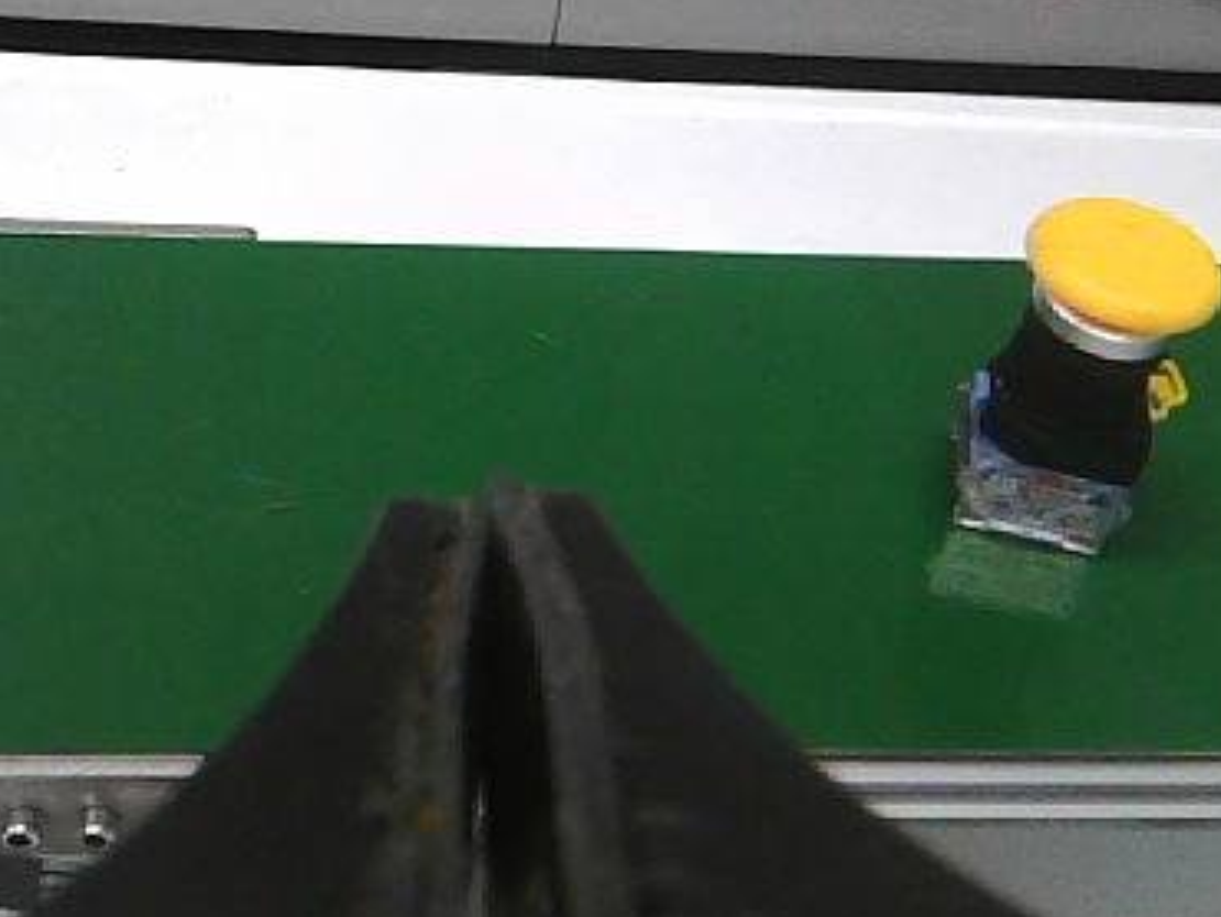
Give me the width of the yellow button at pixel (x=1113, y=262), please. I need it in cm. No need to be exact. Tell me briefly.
To grasp the yellow button at pixel (x=1113, y=262), the gripper must open about 4 cm.
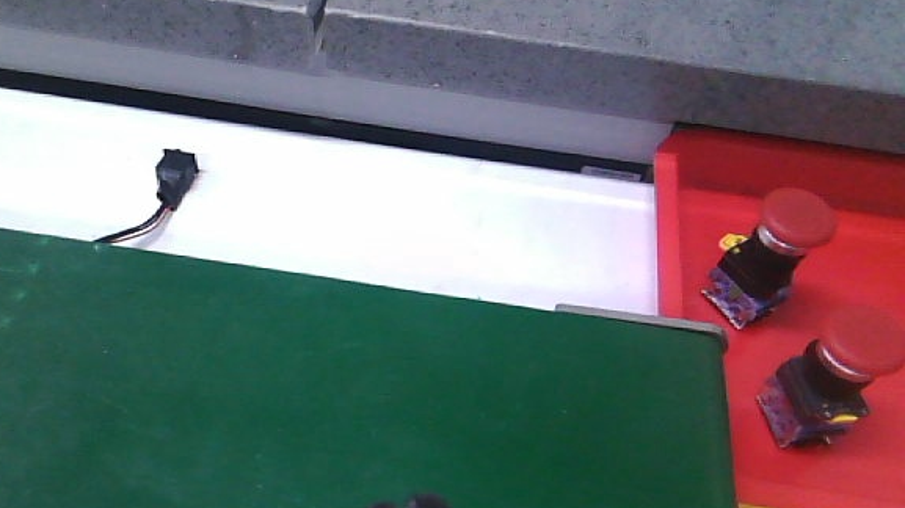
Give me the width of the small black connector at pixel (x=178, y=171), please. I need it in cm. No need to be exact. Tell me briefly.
To grasp the small black connector at pixel (x=178, y=171), the gripper must open about 2 cm.
